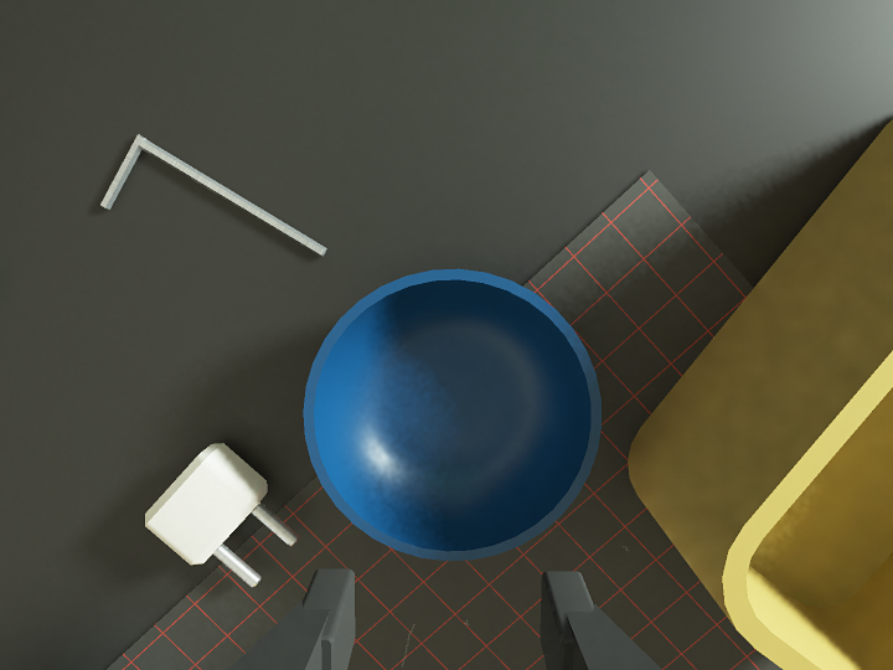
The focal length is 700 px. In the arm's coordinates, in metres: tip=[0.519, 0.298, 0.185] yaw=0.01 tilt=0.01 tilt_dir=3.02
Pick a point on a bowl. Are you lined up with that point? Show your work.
Bowl: pixel (452, 415)
Where the gripper would land: (450, 448)
Gap right in the picture ≈ 0.000 m
Gap up in the picture ≈ 0.011 m
Picture right, in the arm's axes = (cos(yaw), sin(yaw)) = (cos(0.01), sin(0.01)) = (1.000, 0.010)
Picture up, in the arm's axes = (-sin(yaw), cos(yaw)) = (-0.010, 1.000)
Move = gap right × picture right + gap up × picture up = 0.000 × (1.000, 0.010) + 0.011 × (-0.010, 1.000) = (0.000, 0.011) m
Target = tip + move = (0.519, 0.298) + (0.000, 0.011) = (0.519, 0.309) m
Length of the move = √(0.000² + 0.011²) = 0.011 m
Lined up (within 0.02 m)? 0.011 < 0.02, so yes
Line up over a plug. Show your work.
Plug: pixel (213, 510)
Where the gripper would land: (450, 448)
Gap right in the picture ≈ -0.073 m
Gap up in the picture ≈ -0.016 m
Picture right, in the arm's axes = (cos(yaw), sin(yaw)) = (cos(0.01), sin(0.01)) = (1.000, 0.010)
Picture up, in the arm's axes = (-sin(yaw), cos(yaw)) = (-0.010, 1.000)
Move = gap right × picture right + gap up × picture up = -0.073 × (1.000, 0.010) + (-0.016) × (-0.010, 1.000) = (-0.073, -0.017) m
Target = tip + move = (0.519, 0.298) + (-0.073, -0.017) = (0.446, 0.281) m
Length of the move = √((-0.073)² + (-0.017)²) = 0.075 m
Lined up already (within 0.02 m)? 0.075 ≥ 0.02, so no
